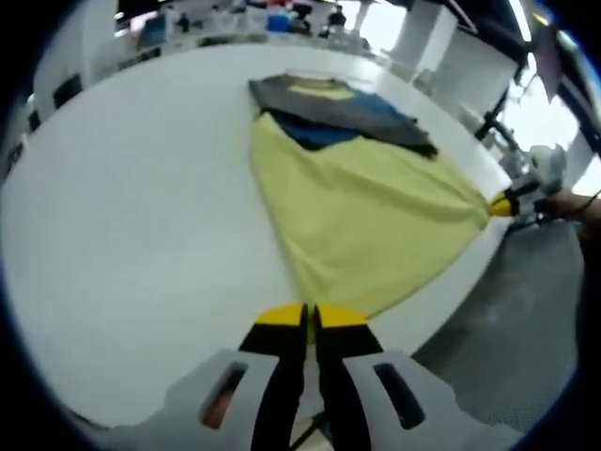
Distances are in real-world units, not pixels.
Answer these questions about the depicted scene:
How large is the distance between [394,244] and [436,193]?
0.12 m

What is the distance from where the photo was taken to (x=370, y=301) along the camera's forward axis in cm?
13.5

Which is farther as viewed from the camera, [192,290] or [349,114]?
[349,114]

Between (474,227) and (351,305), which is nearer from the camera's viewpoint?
(351,305)

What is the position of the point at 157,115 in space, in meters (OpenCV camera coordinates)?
(-0.239, -0.167, 0.215)

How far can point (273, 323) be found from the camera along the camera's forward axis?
3.44 inches

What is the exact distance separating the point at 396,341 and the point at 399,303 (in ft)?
0.10

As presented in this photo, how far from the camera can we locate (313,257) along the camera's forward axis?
144 mm

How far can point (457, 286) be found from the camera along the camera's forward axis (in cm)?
15.9

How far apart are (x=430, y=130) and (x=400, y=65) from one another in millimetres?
3478

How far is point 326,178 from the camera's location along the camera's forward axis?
18.8 centimetres

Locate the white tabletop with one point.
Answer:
[132,207]

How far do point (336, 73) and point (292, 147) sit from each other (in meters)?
0.47

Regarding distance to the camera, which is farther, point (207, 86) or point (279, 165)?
point (207, 86)

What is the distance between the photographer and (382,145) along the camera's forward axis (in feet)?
0.85

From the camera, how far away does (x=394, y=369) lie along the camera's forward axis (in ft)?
0.17

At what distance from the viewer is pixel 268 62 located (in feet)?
1.45

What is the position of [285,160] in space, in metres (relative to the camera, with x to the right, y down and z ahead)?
(-0.022, -0.060, 0.191)
